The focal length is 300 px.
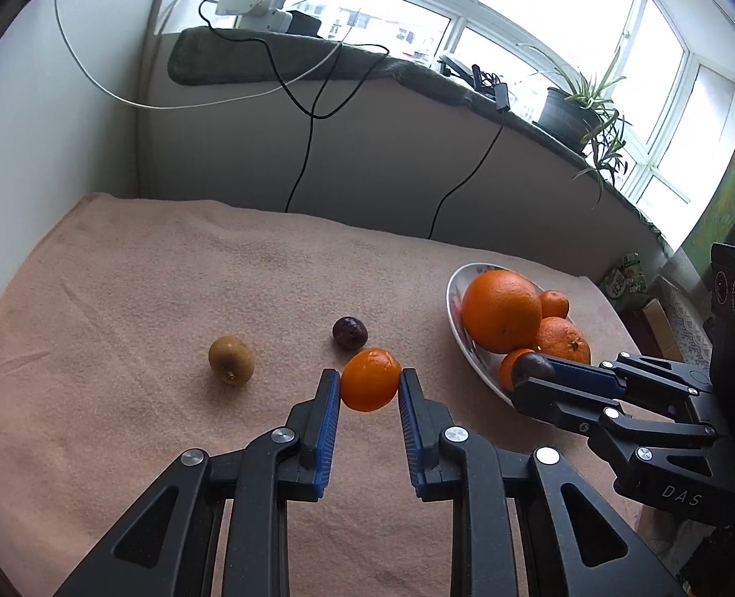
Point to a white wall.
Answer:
(56, 145)

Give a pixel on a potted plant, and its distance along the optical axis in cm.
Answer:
[571,111], 42.6 cm

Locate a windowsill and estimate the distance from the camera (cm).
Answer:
(325,67), 30.2 cm

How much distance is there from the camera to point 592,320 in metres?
0.371

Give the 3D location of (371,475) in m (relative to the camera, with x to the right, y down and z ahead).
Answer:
(0.002, 0.101, 0.151)

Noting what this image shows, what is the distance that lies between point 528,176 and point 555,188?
87mm

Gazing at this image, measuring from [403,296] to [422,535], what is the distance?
0.194 m

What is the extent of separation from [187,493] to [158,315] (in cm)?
16.7

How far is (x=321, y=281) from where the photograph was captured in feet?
0.813

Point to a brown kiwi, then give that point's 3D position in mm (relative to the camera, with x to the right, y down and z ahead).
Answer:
(231, 359), at (-76, 34, 154)

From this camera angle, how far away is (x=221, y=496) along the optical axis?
0.063 meters

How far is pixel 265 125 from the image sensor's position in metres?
0.344

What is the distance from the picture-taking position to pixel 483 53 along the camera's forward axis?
86.6cm

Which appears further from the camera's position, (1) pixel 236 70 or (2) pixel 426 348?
(1) pixel 236 70

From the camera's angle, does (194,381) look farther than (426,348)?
No

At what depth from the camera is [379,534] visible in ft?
0.409

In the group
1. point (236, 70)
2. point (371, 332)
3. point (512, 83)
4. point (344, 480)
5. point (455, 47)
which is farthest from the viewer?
point (512, 83)

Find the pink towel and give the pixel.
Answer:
[154, 278]

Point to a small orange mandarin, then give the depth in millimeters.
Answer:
(369, 379), 115 millimeters

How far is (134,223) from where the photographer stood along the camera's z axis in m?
0.223

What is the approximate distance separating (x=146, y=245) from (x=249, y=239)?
0.099m

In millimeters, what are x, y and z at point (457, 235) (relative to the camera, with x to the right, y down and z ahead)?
(166, -117, 534)

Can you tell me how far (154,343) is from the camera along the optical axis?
0.529 ft
